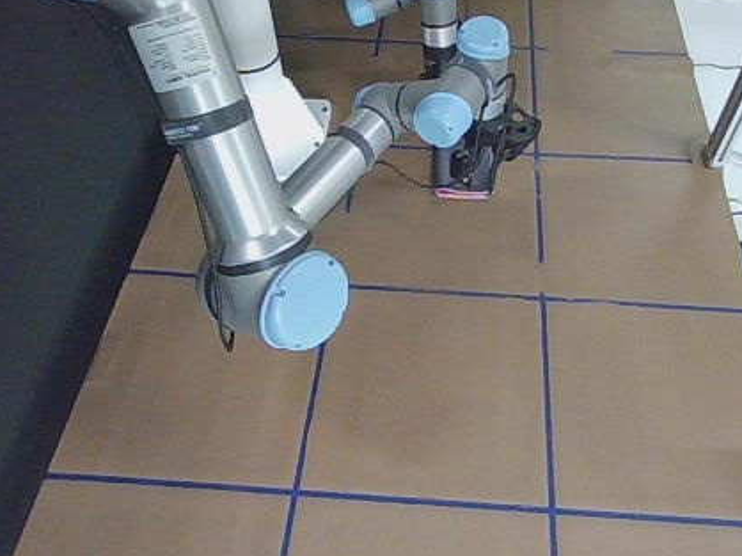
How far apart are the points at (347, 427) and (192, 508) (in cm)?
26.6
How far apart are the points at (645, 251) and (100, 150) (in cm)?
110.0
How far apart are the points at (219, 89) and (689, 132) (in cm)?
120.0
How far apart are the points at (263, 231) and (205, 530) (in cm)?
51.6
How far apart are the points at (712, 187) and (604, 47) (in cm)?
53.2
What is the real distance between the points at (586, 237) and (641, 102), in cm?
46.8
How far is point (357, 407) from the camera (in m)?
1.107
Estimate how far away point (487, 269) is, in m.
1.272
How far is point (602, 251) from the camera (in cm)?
130.2
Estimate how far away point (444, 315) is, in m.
1.212
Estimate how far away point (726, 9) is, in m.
1.978
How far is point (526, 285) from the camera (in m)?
1.251
